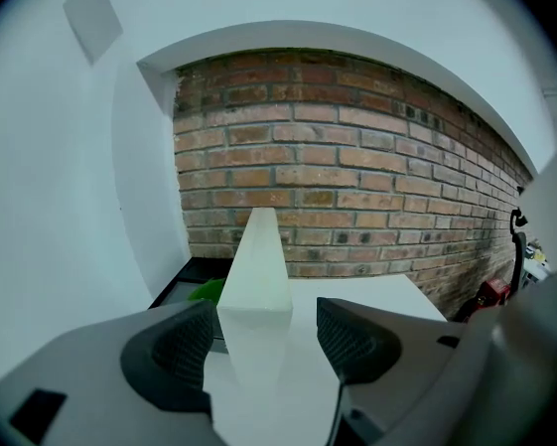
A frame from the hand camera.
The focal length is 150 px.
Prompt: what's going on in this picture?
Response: a gripper with black ribbed fingers is positioned around a pale, tall block on a white surface, with a brick wall in an arched recess behind it.

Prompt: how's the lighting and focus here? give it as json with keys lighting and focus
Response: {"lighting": "bright enough to see clearly, with a cool tint on the white walls", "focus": "mostly clear, with the nearest gripper parts a bit soft"}

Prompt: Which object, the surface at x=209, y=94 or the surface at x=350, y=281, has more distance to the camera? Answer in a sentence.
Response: Measured from the camera, the farther of the surface at x=209, y=94 and the surface at x=350, y=281 is the surface at x=350, y=281.

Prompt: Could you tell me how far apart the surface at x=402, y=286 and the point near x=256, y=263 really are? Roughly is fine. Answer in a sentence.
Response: The segment joining the surface at x=402, y=286 and the point near x=256, y=263 has a length of 24 inches.

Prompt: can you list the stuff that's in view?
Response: there's a pale block, a white table, black gripper fingers, a brick wall, white walls, something green, and some red and black items off to the right.

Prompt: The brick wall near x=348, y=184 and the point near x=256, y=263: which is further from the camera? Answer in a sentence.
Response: Of the pair the brick wall near x=348, y=184 and the point near x=256, y=263, the one farther out is the brick wall.

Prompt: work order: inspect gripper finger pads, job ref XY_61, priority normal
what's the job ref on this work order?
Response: it's XY_61

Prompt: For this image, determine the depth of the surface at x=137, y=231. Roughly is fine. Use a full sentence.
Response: The distance from the camera to the surface at x=137, y=231 comes out to 12 inches.

